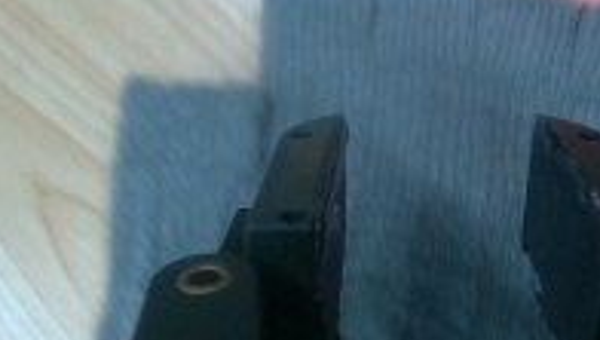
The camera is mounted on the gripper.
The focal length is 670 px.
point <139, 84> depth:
157mm
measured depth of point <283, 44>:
155mm
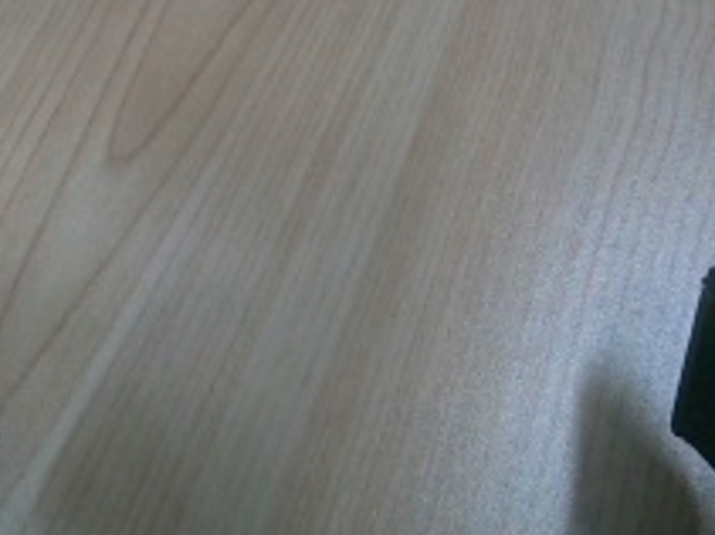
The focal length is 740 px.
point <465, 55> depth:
133mm
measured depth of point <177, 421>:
105mm
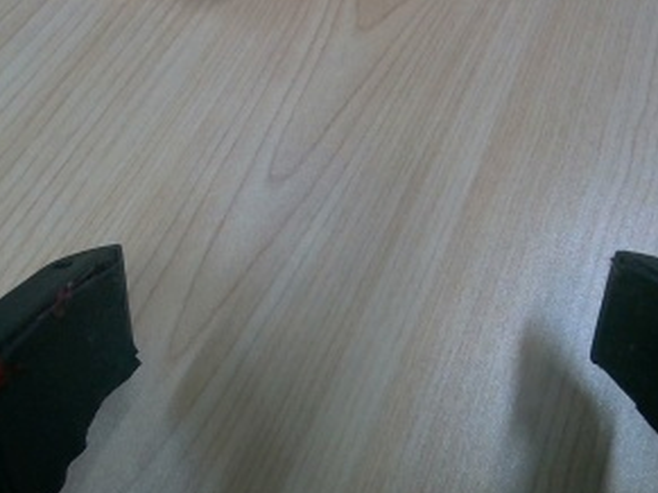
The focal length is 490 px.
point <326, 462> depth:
97mm
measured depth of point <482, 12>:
149mm
